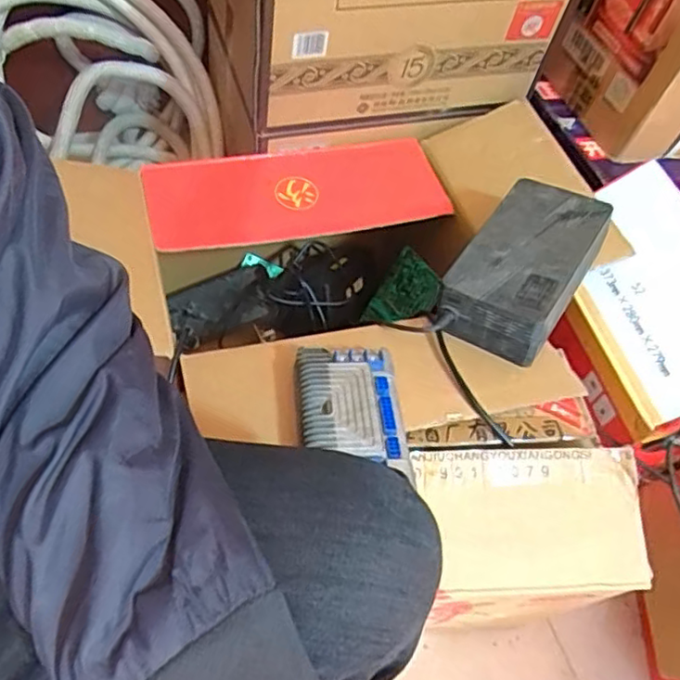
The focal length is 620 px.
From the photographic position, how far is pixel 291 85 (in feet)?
2.334

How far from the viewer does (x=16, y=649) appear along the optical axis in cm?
29.4

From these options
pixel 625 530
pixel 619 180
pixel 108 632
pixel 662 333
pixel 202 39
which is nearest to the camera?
pixel 108 632

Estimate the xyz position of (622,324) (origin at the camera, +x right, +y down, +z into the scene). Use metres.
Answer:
(0.300, -0.019, 0.699)

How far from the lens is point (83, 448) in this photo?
25.1 centimetres

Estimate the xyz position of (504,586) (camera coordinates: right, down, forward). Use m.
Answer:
(0.131, 0.200, 0.531)

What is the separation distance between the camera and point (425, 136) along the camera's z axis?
836 millimetres

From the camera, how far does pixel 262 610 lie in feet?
0.831

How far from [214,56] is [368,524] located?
806 mm

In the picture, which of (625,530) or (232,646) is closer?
(232,646)

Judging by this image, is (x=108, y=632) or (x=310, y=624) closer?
(x=108, y=632)

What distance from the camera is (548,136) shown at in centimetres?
81.4

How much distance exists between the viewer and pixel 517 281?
0.609m

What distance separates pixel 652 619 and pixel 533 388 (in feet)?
0.907

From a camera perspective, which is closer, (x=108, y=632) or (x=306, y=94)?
(x=108, y=632)

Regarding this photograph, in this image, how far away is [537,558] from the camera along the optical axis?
54.0cm

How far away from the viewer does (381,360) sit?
0.570 metres

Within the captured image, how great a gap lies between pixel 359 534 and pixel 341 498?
0.064 ft

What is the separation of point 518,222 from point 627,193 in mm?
153

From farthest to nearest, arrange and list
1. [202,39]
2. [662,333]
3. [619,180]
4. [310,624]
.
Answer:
1. [202,39]
2. [619,180]
3. [662,333]
4. [310,624]

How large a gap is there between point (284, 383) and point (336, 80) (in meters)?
0.375

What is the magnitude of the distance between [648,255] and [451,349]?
243 millimetres

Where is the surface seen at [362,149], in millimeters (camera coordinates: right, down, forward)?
(27, -246, 799)
